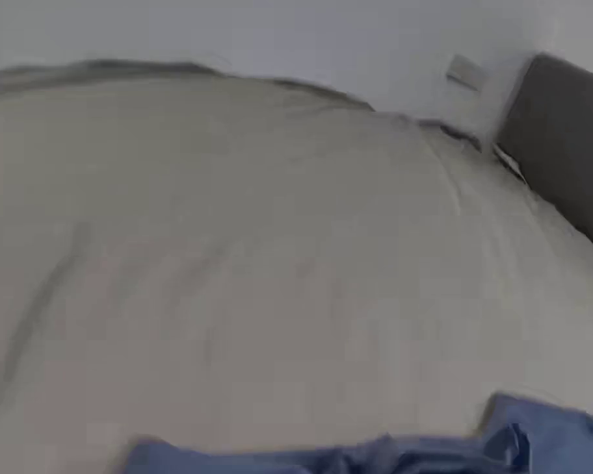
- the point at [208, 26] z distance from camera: 104.1 cm
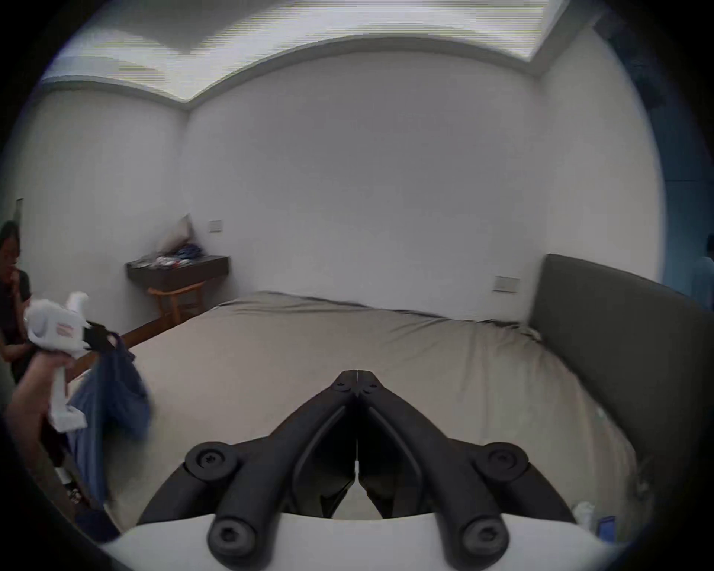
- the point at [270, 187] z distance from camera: 137.3 cm
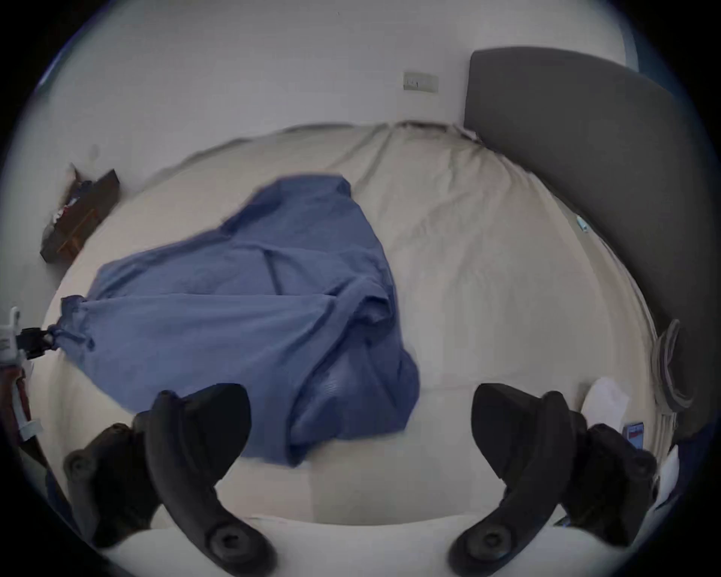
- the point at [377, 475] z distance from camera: 12.3 cm
